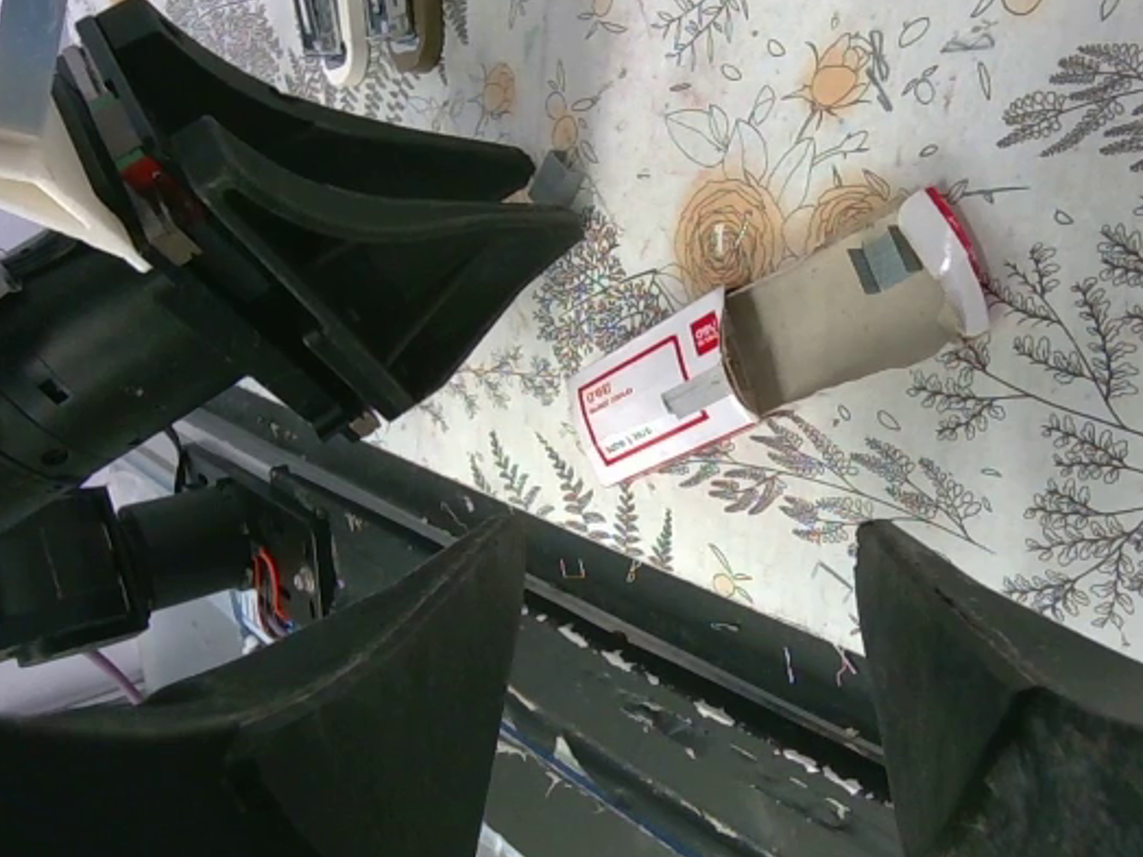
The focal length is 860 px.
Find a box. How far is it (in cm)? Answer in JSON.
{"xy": [882, 297], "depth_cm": 21.1}
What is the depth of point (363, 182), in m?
0.257
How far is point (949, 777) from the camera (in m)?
0.096
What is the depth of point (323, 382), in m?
0.239
